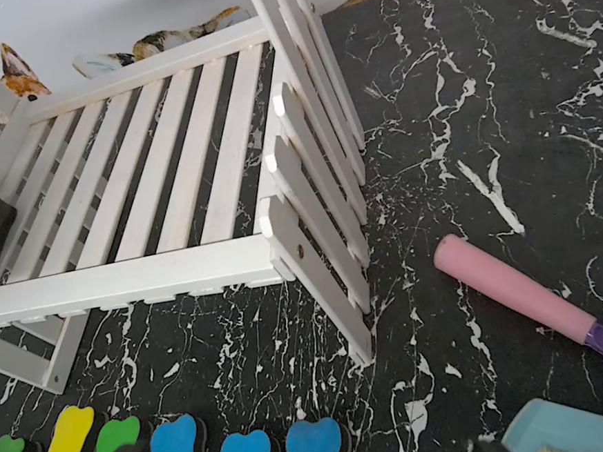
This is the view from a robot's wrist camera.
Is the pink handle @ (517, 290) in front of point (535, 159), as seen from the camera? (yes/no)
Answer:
yes
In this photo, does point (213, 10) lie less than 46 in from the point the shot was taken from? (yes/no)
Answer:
yes
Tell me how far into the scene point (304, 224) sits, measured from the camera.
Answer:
Estimated at 10.3 in.
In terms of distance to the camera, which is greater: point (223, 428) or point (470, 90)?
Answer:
point (470, 90)
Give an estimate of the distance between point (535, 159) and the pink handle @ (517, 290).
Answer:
Just about 4.5 in.
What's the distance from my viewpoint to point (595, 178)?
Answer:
Maybe 12.9 in.
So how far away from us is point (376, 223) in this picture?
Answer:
I'd say 15.2 in.
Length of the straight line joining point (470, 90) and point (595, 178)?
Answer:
Best guess: 5.2 in.
